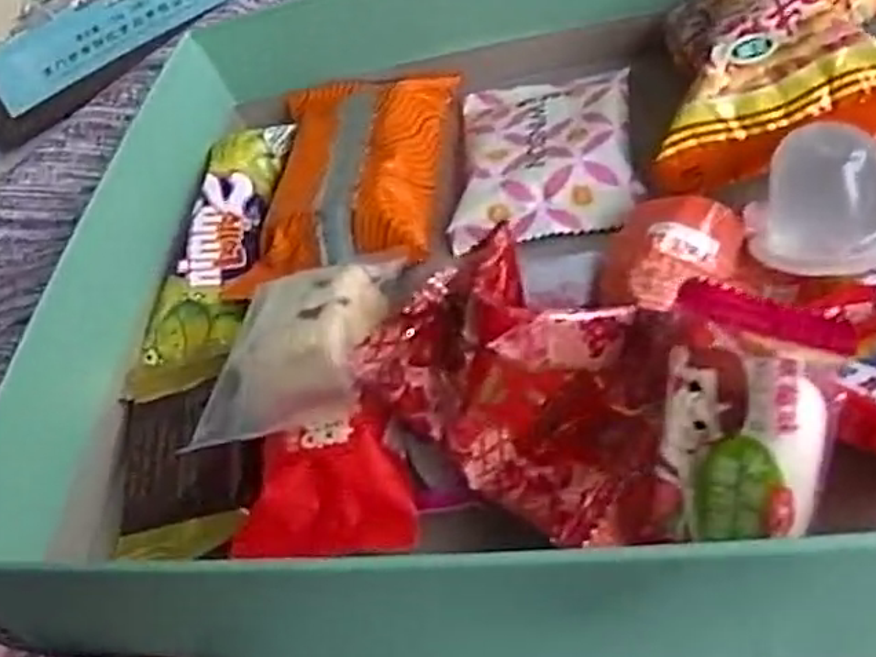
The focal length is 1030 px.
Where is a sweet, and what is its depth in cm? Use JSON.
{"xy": [546, 149], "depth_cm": 31.1}
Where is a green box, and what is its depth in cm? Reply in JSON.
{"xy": [25, 528], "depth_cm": 28.0}
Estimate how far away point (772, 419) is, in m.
0.19
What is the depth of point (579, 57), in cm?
34.3
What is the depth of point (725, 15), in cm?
26.8
